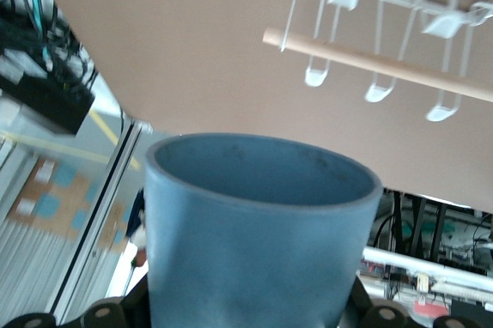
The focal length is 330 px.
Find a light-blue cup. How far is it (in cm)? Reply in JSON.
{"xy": [259, 221], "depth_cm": 8.8}
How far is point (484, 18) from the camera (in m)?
0.397
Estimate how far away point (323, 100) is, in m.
0.653
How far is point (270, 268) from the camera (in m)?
0.093
